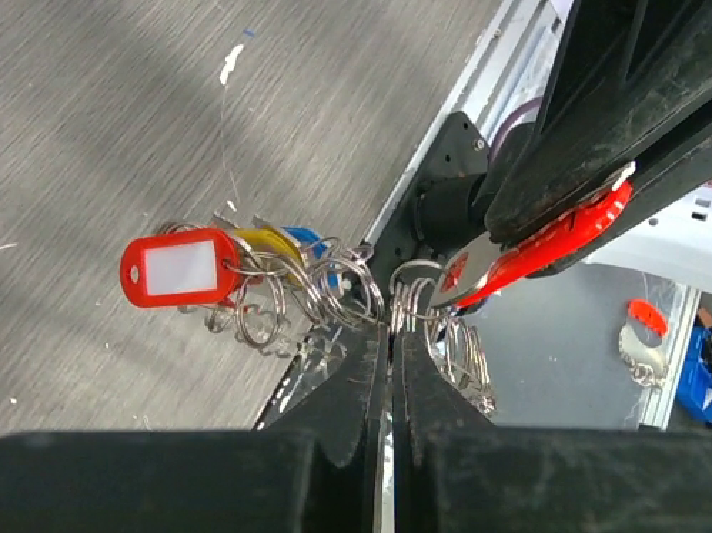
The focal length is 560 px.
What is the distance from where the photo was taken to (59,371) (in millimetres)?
300

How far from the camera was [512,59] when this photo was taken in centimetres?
55.4

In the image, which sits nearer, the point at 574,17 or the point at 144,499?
the point at 144,499

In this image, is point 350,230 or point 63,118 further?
point 350,230

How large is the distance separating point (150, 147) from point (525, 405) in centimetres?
41.9

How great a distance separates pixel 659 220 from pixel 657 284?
0.49 meters

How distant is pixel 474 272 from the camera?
0.12 m

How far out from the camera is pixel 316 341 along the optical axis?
39.7 cm

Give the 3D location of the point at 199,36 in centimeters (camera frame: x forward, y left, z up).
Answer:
(35.2, 9.6, 14.2)

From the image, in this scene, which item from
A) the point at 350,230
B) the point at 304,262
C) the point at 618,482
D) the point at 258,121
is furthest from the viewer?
the point at 350,230

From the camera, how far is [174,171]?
0.34m

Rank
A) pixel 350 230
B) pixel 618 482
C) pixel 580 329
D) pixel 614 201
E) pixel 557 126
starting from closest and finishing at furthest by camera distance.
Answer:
pixel 618 482, pixel 614 201, pixel 557 126, pixel 350 230, pixel 580 329

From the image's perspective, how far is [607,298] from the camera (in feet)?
2.17

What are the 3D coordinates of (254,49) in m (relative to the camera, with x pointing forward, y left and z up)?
(0.375, 0.066, 0.144)

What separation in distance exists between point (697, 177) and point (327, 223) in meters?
0.32

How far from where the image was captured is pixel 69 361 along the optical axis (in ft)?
0.99

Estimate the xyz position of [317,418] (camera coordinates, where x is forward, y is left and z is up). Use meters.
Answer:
(0.084, 0.006, -0.023)

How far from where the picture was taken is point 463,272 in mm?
131

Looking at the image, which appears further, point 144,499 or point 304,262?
point 304,262

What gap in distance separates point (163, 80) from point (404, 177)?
0.649 ft

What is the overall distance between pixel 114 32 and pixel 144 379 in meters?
0.20

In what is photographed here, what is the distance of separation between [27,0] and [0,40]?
2.6cm

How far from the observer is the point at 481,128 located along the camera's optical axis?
0.52m
